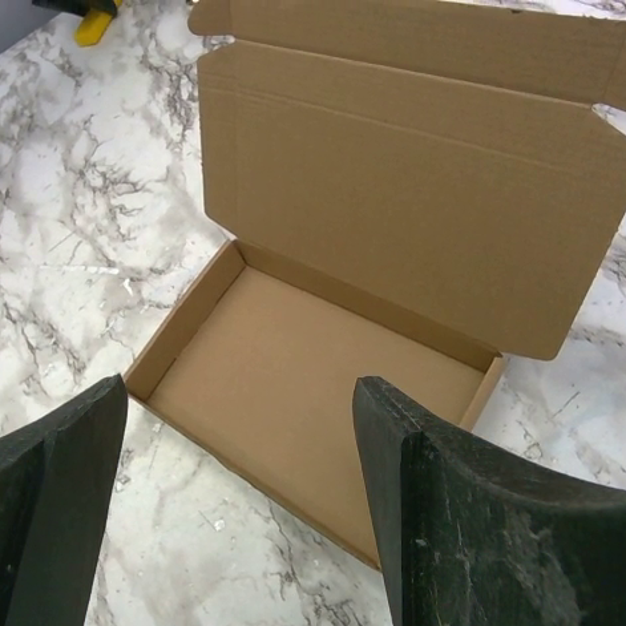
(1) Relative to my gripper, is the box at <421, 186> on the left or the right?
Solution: Right
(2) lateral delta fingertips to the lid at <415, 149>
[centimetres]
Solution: Right by 8.5 cm
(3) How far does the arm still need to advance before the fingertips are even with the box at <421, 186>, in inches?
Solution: 5.5 in
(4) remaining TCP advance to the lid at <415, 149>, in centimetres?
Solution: 14.8 cm
